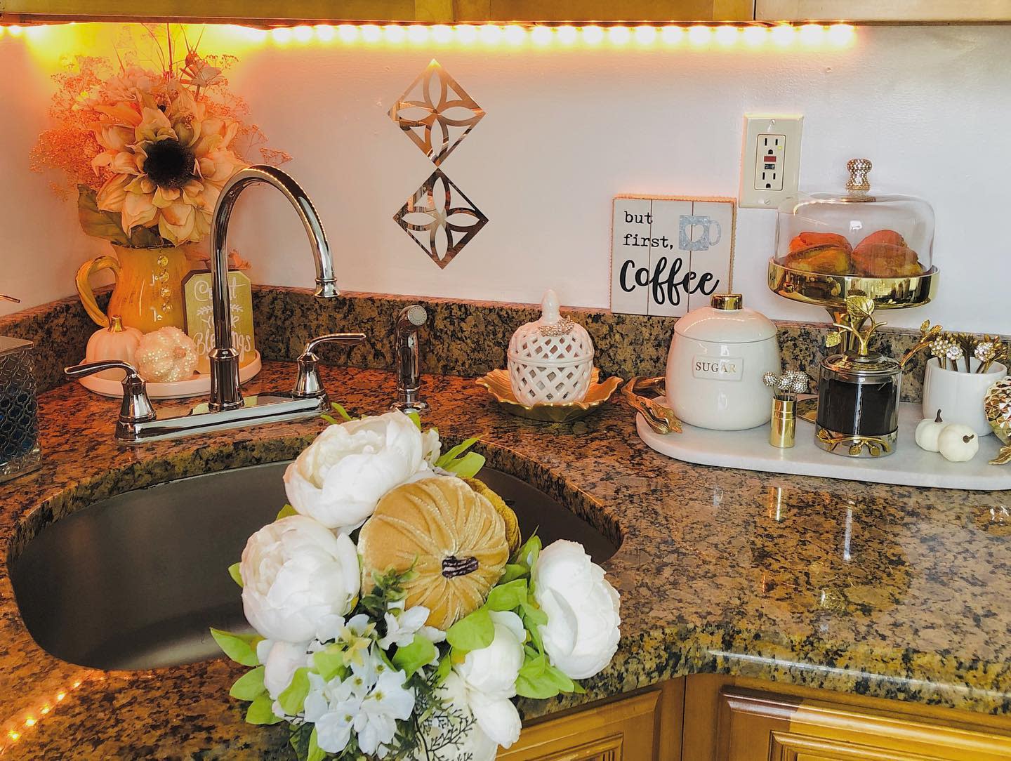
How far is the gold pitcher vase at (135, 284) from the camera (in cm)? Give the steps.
Edges: (76, 272), (189, 271)
True size ~ 17.1 cm
Size in pixels = sqrt((189 - 76)**2 + (272 - 271)**2) = 113 px
Focal length ~ 990 px
Distance = focal length * true size / size in pixels = 990 * 17.1 / 113 = 149.8 cm
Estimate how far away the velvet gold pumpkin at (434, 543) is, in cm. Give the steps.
Edges: (435, 475), (436, 628)
True size ~ 11.0 cm
Size in pixels = sqrt((436 - 435)**2 + (628 - 475)**2) = 153 px
Distance = focal length * true size / size in pixels = 990 * 11.0 / 153 = 71.2 cm
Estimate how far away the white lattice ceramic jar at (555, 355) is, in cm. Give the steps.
Edges: (550, 290), (550, 405)
True size ~ 15.7 cm
Size in pixels = 405 - 290 = 115 px
Distance = focal length * true size / size in pixels = 990 * 15.7 / 115 = 135.2 cm
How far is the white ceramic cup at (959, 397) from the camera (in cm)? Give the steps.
Edges: (924, 375), (1007, 375)
True size ~ 10.4 cm
Size in pixels = 1007 - 924 = 83 px
Distance = focal length * true size / size in pixels = 990 * 10.4 / 83 = 124.0 cm
